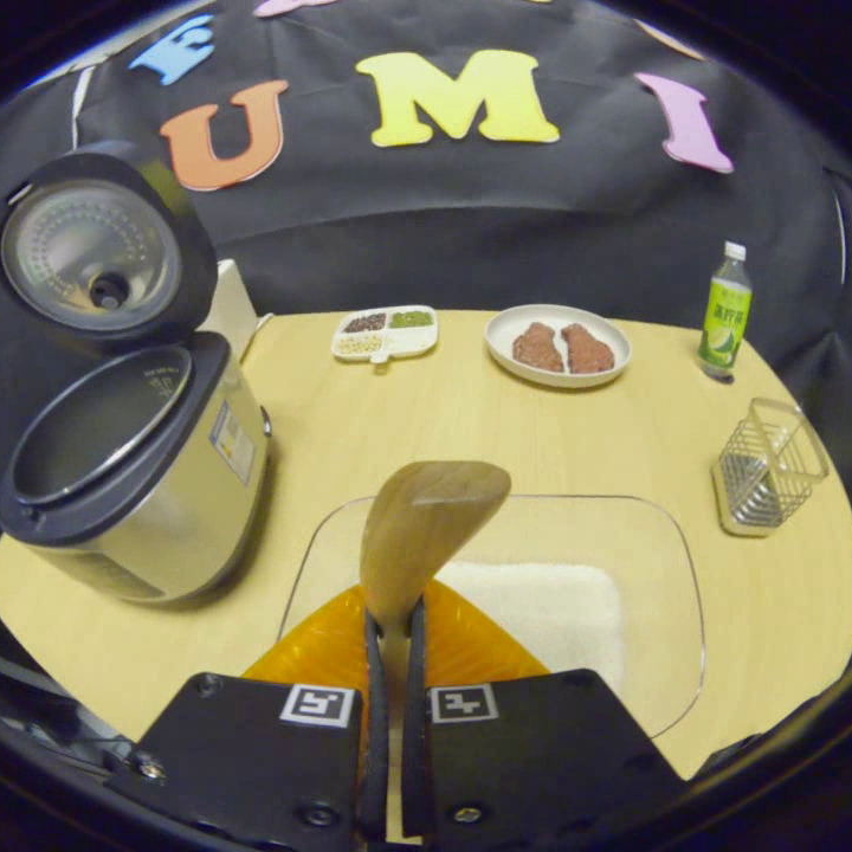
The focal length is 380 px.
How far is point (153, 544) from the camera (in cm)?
19.3
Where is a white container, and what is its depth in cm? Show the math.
Location: (379, 344)
Opposite edges: (331, 341), (437, 329)
Apparent span = √((437 - 331)² + (341 - 329)²) = 107 px
True span ≈ 16.2 cm
Depth = focal length · true span / apparent span = 380 · 16.2 / 107 = 57.5 cm
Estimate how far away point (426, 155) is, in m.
0.52
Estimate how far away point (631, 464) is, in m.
0.32
